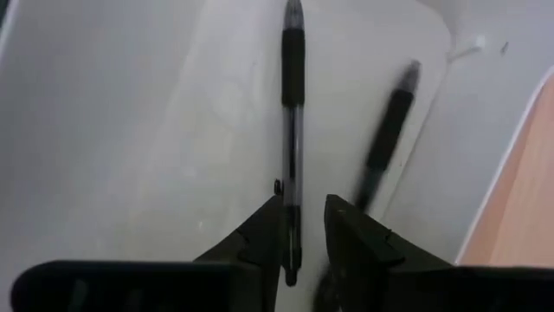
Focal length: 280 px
So that the arms' paths don't cross, which object should the left-hand arm in the image handle, the black rubber grip located at (293,48) or the pen located at (385,139)?
1. the black rubber grip
2. the pen
Answer: 1. the black rubber grip
In pixel coordinates, is x of the black rubber grip located at (293,48) minus x of the pen located at (385,139) negative or positive?
1. positive
2. negative
Answer: 2. negative
